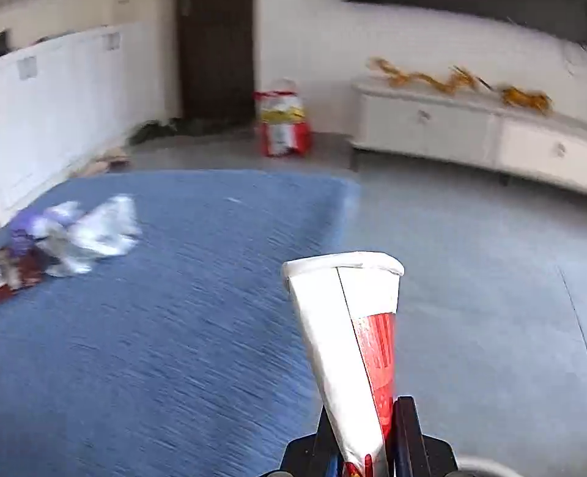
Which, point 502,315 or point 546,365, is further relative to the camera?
point 502,315

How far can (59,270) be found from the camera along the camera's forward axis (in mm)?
366

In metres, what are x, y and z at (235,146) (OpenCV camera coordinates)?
(-0.354, -0.545, 2.171)

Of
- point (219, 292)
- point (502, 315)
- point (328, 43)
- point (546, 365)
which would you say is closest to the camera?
point (219, 292)

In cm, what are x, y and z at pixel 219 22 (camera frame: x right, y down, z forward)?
(-61.4, -161.1, 244.9)

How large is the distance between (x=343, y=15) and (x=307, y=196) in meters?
1.61

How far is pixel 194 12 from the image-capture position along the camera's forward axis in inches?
96.75

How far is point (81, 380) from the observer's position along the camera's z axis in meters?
0.24

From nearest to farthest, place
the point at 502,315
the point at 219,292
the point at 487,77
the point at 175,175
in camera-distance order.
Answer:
the point at 219,292
the point at 175,175
the point at 502,315
the point at 487,77

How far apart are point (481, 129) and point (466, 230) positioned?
0.51 metres

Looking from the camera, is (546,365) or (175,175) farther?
(546,365)

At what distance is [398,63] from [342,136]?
50.1cm

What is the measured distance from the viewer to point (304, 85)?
1903mm

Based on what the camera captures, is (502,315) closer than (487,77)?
Yes

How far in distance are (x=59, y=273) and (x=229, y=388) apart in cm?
27.1

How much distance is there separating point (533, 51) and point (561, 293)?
120.5 centimetres

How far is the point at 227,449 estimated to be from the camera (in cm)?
18.6

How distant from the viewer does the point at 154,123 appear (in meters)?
2.73

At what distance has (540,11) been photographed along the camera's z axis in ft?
4.06

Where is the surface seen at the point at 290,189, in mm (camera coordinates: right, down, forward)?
(-4, -58, 453)

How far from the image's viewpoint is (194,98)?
2824 mm

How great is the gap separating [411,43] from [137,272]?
5.600 feet

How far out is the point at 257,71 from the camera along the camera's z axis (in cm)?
197.2
